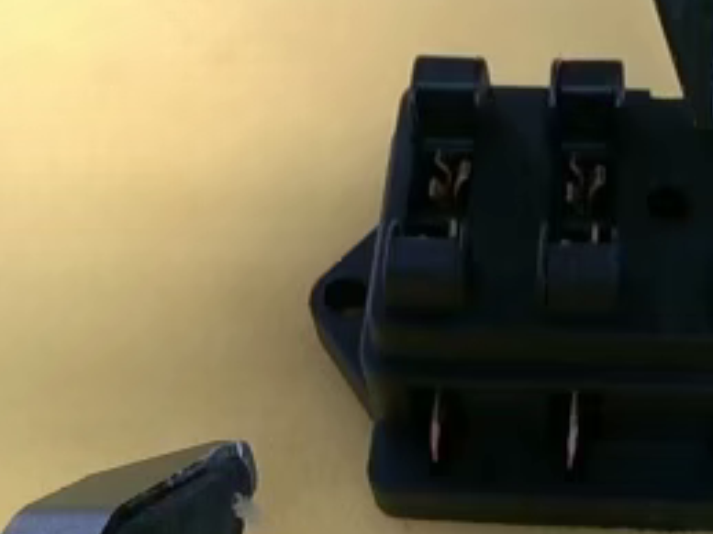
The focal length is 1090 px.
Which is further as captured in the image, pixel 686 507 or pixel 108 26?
pixel 108 26

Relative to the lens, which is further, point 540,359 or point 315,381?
point 315,381

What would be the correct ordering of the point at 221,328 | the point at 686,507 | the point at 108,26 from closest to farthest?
the point at 686,507 → the point at 221,328 → the point at 108,26

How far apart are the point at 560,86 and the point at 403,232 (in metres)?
0.021

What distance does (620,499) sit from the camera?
0.112 metres

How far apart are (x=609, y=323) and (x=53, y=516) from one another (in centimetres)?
5.4

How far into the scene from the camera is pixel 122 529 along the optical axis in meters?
0.076

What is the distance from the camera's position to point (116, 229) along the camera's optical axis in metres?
0.154

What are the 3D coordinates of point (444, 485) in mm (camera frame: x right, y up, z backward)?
(10, -24, -117)

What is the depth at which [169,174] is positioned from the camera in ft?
0.517

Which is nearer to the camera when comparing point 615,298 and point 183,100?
point 615,298

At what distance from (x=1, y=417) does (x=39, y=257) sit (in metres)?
0.024

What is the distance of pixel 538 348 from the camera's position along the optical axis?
106 mm

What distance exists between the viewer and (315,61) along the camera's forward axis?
16.5cm

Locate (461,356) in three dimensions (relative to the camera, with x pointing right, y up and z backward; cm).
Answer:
(1.1, -0.9, -10.8)

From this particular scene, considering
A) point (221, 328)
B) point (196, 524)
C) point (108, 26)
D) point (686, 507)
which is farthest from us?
point (108, 26)

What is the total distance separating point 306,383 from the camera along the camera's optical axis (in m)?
0.136

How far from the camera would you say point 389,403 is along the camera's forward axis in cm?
11.5

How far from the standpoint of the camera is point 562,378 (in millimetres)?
107

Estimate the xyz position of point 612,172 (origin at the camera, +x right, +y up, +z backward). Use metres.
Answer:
(0.026, 0.010, -0.112)

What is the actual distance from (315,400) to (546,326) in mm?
39

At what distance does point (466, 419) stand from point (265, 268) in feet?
0.134
